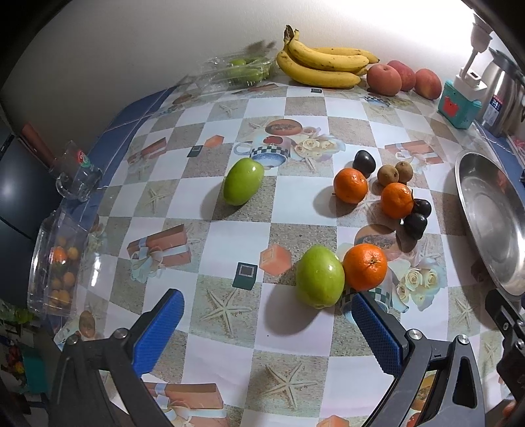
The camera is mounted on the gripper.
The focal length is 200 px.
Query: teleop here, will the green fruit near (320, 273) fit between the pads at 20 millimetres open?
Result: no
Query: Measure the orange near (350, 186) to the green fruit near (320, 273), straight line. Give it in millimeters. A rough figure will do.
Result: 92 millimetres
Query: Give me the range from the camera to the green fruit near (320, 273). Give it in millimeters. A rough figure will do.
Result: 141 millimetres
